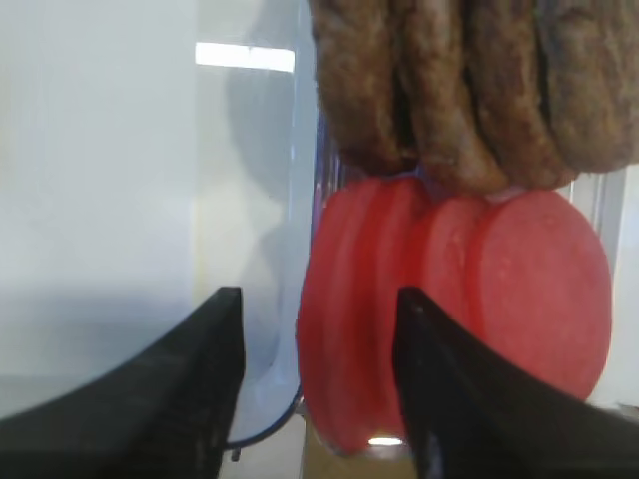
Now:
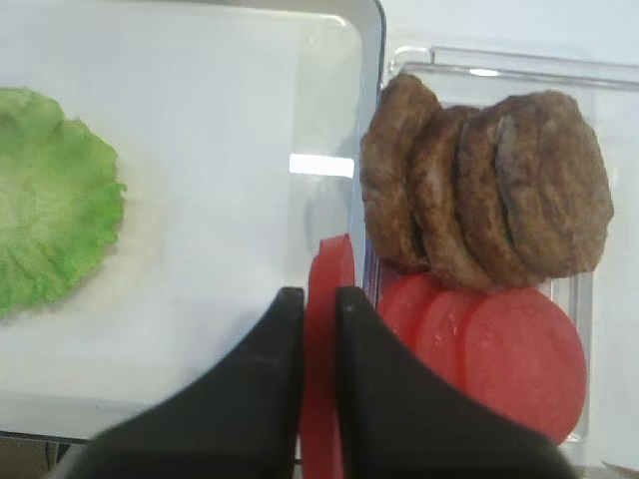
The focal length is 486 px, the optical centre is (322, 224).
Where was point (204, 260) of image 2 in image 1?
[74, 164]
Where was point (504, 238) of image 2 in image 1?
[539, 110]
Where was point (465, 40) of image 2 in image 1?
out of view
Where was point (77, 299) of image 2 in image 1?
out of view
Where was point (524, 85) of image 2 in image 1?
out of view
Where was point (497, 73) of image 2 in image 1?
out of view
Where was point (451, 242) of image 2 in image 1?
[458, 119]
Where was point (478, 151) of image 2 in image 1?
out of view
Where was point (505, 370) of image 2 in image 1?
[520, 307]
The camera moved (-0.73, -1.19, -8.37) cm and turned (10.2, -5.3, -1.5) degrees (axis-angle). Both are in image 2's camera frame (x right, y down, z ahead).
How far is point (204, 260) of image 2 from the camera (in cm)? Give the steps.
Same point in image 1: (74, 164)
Lens distortion: small
With the camera's turn undone = (74, 164) rotated by (-10.2, 5.3, 1.5) degrees = (130, 246)
Parallax in x = 130 - 204 = -74 px
Pixels from centre = 130 - 322 = -192 px
Depth = (focal length · move right - pixels from centre · move ahead) / parallax = (486 · (-0.73) - (-192) · (-8.37)) / (-74) = (-354.78 - 1607.04) / (-74) = -1961.82 / (-74) = 26.5 cm
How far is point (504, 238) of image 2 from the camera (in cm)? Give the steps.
Same point in image 1: (539, 110)
Lens distortion: small
With the camera's turn undone = (539, 110) rotated by (-10.2, 5.3, 1.5) degrees = (591, 202)
Parallax in x = 591 - 504 = 87 px
Pixels from centre = 591 - 322 = 269 px
Depth = (focal length · move right - pixels from centre · move ahead) / parallax = (486 · (-0.73) - 269 · (-8.37)) / 87 = (-354.78 - (-2251.53)) / 87 = 1896.75 / 87 = 21.8 cm
